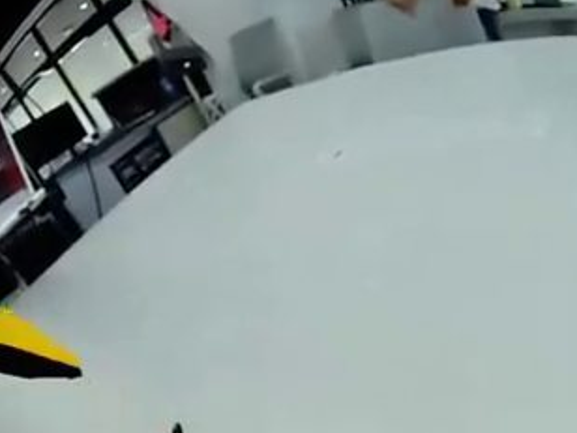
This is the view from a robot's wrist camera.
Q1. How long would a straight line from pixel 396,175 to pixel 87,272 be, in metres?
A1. Best guess: 0.425 m.

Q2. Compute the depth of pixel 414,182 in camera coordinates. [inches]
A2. It's 14.9 in away.

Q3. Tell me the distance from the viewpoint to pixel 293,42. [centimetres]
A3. 233.7 cm or so.

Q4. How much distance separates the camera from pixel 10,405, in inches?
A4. It's about 11.2 in away.

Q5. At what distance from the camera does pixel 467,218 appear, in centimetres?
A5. Pixel 467,218 sits about 30.1 cm away.

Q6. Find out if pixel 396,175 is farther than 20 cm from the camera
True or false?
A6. True.

